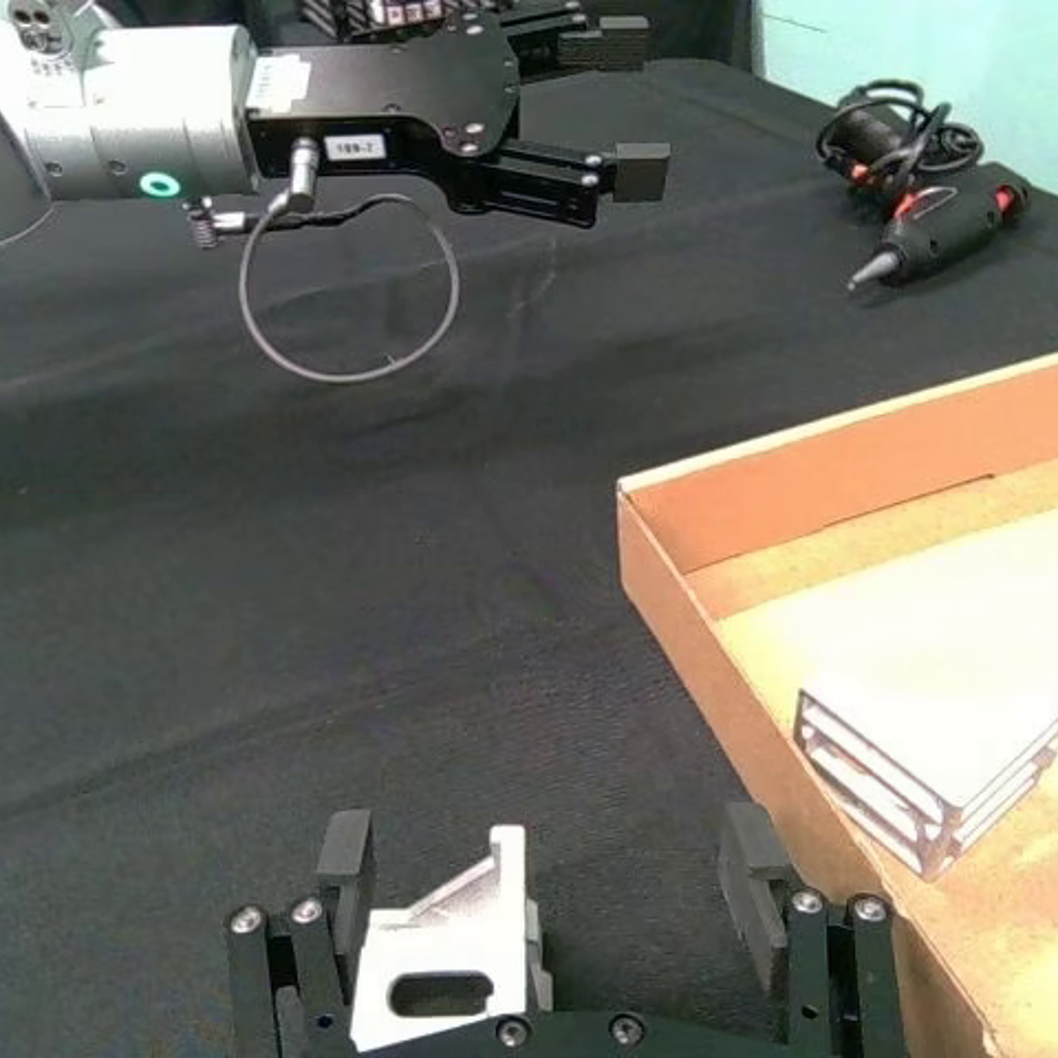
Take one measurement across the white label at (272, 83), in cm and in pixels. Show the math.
Actual span ≈ 2.0 cm
Edges: (252, 83), (307, 83)
Apparent span = 307 - 252 = 55 px
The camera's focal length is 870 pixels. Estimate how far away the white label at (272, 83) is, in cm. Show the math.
Depth = focal length · actual span / apparent span = 870 · 2.0 / 55 = 31.6 cm
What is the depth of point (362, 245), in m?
0.497
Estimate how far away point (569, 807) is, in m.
0.217
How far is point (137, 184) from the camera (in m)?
0.316
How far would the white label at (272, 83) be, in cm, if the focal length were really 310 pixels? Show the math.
Depth = focal length · actual span / apparent span = 310 · 2.0 / 55 = 11.3 cm
